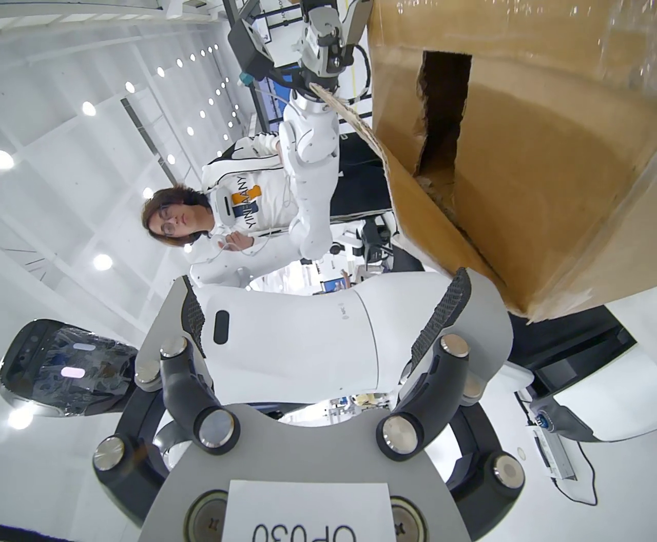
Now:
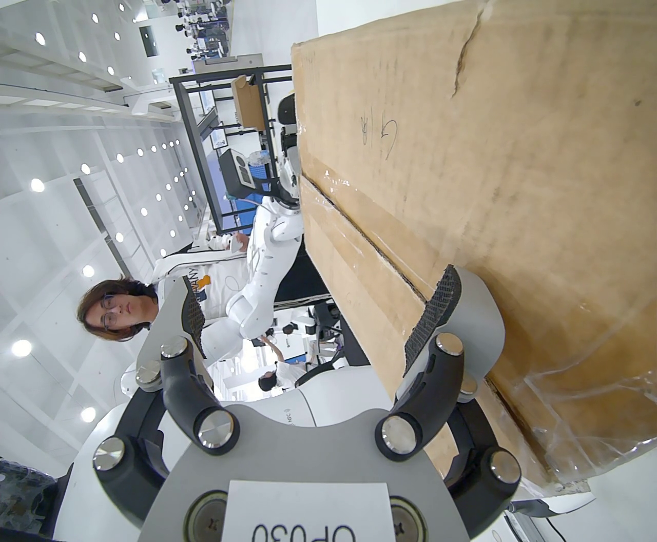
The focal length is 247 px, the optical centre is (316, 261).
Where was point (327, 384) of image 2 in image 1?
[384, 285]
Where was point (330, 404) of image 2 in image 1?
[388, 305]
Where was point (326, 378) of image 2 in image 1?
[382, 280]
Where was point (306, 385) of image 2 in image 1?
[361, 287]
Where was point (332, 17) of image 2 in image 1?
out of view
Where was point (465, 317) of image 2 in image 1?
moved
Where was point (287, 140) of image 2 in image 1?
out of view
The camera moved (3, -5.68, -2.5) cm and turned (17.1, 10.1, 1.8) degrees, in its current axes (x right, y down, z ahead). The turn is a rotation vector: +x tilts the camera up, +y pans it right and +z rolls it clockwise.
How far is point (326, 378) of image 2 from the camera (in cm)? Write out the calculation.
Same point in image 1: (382, 280)
Lens distortion: small
With the camera's turn undone = (382, 280) rotated by (-17.1, -10.1, -1.8) degrees = (341, 355)
Parallax in y = 355 - 378 = -23 px
Pixels from centre = 355 - 261 = 94 px
Depth = (focal length * move down - pixels from centre * move ahead) / parallax = (247 * (-5.68) - 94 * (-2.5)) / (-23) = (-1402.96 - (-235)) / (-23) = -1167.96 / (-23) = 50.8 cm
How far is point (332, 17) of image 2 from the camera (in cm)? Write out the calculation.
Same point in image 1: out of view, so can't triangulate
Depth by eye ~ 40.8 cm
